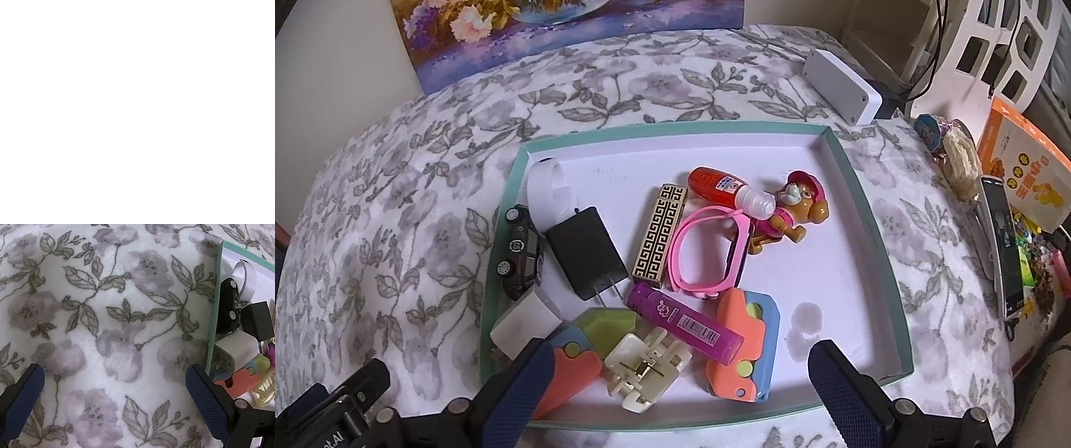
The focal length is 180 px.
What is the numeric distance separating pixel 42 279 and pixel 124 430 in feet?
0.724

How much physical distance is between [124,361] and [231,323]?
13.0 cm

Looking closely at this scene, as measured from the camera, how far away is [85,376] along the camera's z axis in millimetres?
194

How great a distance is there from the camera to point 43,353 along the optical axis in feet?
0.639

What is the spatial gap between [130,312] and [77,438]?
0.532 ft

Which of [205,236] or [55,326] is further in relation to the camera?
[205,236]

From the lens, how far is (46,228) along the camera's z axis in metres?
0.242

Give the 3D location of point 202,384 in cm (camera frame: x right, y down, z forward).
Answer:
(3.8, 2.8, 9.8)

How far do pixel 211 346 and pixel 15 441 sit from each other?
0.847 feet

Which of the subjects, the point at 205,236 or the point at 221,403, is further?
the point at 205,236

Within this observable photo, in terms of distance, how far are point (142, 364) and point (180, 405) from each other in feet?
0.218

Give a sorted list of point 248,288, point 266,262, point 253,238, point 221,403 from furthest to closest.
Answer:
point 253,238
point 266,262
point 248,288
point 221,403

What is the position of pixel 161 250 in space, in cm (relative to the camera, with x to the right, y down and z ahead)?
(3.9, -12.4, 24.7)

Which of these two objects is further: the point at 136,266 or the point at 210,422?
the point at 136,266

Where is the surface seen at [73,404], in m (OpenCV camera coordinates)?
(-0.069, 0.078, 0.185)

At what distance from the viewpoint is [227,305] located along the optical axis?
0.653 ft

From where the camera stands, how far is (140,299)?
0.224 meters

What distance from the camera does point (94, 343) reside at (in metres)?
0.205

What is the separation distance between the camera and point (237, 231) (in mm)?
280

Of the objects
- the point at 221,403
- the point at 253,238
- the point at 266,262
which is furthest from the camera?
the point at 253,238

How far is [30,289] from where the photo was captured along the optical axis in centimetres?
21.4

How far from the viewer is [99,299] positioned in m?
0.219

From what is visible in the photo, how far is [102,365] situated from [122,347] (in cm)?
3.0
